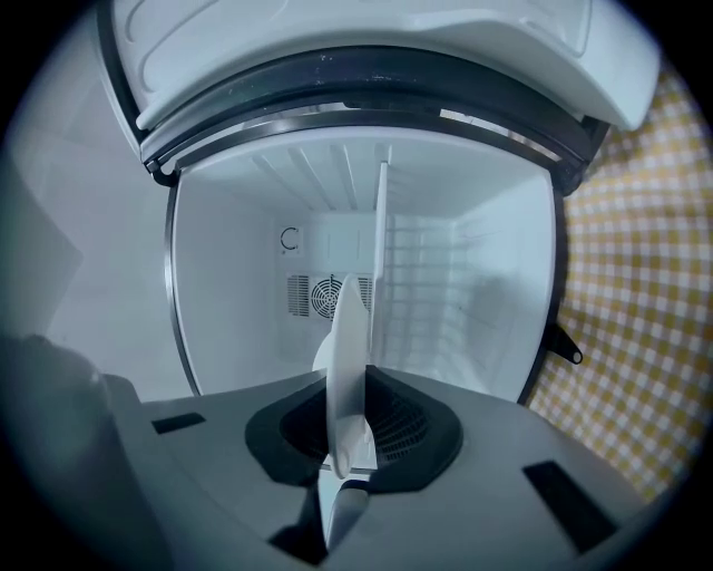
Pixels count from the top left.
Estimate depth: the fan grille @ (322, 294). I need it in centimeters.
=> 33 cm
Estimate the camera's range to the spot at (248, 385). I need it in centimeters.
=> 26 cm
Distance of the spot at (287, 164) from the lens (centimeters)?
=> 15 cm
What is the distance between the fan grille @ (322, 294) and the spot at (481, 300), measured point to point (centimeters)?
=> 28 cm
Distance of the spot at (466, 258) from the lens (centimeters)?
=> 27 cm
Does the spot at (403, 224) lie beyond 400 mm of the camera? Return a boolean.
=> False
